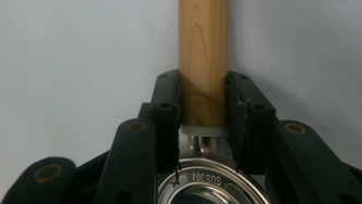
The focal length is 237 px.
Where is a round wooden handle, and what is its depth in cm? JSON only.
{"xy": [203, 32], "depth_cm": 9.0}
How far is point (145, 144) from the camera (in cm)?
6.3
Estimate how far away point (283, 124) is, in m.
0.072
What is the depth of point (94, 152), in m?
0.130
